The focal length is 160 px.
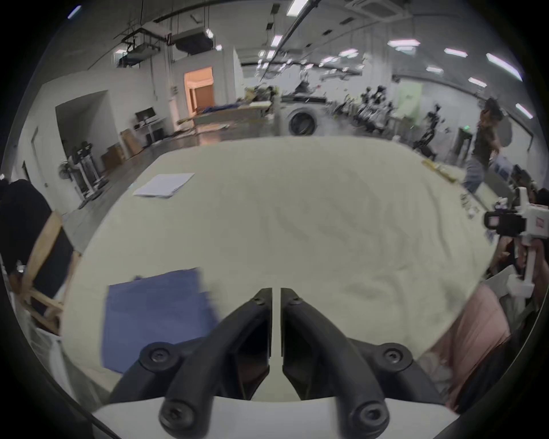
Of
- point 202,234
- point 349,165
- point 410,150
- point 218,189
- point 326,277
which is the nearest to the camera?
point 326,277

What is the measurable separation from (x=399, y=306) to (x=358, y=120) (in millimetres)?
6237

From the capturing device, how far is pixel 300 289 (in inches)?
10.11

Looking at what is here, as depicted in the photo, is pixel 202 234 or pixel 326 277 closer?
pixel 326 277

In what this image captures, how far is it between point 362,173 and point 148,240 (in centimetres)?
75.2

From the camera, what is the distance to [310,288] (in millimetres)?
257

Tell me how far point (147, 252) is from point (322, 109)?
7.051 ft

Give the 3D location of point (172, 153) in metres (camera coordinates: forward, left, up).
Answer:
(0.837, 0.644, 0.423)

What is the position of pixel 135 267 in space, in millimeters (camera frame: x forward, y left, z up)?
(264, 313, -106)

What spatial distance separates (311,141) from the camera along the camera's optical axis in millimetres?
862

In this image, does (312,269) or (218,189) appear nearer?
(312,269)

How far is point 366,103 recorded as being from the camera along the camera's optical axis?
4.206 meters

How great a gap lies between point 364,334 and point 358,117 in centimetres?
641.2

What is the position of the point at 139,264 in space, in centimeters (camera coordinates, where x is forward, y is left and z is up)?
(27.0, 30.2, -10.0)

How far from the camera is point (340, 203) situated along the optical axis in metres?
0.429

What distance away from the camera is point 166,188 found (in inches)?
19.15

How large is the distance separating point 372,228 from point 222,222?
37.0cm

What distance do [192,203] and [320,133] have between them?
1.980m

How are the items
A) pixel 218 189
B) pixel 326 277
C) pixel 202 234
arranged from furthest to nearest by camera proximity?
1. pixel 218 189
2. pixel 202 234
3. pixel 326 277

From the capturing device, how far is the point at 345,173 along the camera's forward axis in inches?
22.21

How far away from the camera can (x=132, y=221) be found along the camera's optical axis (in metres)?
0.371

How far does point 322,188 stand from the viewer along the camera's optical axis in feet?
1.582

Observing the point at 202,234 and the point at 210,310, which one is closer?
the point at 210,310
